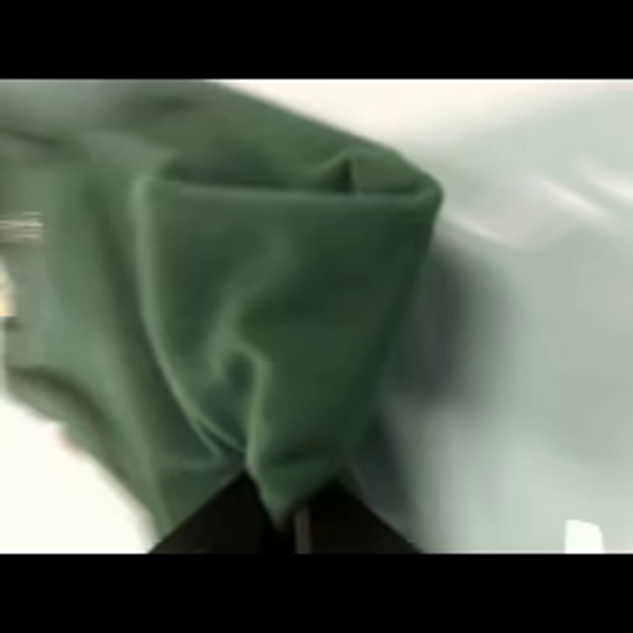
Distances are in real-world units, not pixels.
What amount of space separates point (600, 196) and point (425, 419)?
0.086 m

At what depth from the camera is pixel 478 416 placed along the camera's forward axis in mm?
184

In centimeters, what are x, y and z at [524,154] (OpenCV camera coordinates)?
(5.6, -4.5, 14.7)

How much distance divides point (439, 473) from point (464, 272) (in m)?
0.066

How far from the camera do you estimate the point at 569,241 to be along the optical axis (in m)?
0.145

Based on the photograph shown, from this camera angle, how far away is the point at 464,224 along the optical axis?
0.167 meters

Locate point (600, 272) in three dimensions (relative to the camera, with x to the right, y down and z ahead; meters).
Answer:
(0.071, -0.017, 0.141)

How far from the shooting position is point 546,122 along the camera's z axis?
0.142 m

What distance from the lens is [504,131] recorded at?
0.149 meters

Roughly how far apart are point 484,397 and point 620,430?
1.46 inches

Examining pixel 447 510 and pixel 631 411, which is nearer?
pixel 631 411

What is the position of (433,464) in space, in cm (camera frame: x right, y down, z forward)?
(5.0, 3.5, 20.3)

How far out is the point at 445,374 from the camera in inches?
7.42

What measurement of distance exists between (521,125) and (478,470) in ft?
0.317

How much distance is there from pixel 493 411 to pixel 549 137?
0.242 feet

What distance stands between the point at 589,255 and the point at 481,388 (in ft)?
0.165

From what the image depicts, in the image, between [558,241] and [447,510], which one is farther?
[447,510]

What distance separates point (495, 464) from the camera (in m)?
0.185

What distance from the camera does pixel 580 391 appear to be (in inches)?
6.13

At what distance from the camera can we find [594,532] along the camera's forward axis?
16.6 cm

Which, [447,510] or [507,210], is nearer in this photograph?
[507,210]
